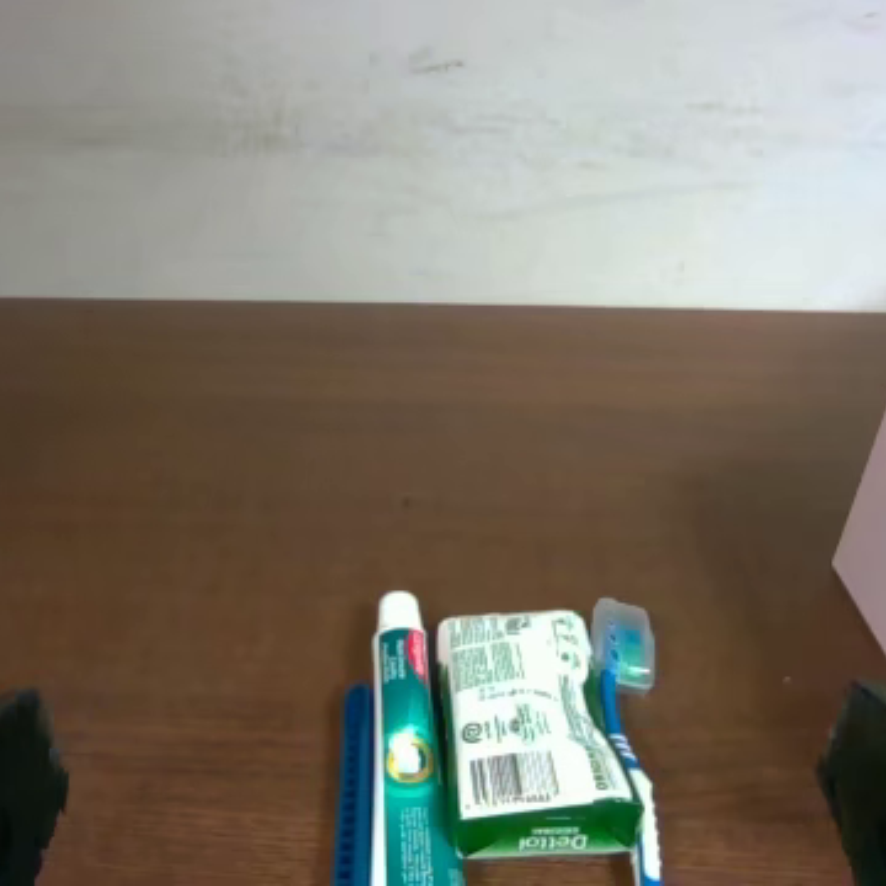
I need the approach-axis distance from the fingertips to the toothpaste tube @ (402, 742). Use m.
0.124 m
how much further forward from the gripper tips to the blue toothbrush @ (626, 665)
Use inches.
6.5 in
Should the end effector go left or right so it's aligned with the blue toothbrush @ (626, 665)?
right
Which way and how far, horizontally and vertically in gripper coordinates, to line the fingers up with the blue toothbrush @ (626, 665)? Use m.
0.068 m right; 0.137 m down
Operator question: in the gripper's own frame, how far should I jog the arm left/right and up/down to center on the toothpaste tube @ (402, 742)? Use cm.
1.5 cm left; 13.3 cm down
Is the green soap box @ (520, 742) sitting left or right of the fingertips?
right
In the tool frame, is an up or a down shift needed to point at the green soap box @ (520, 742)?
down
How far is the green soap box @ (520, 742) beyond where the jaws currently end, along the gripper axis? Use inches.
4.4 in
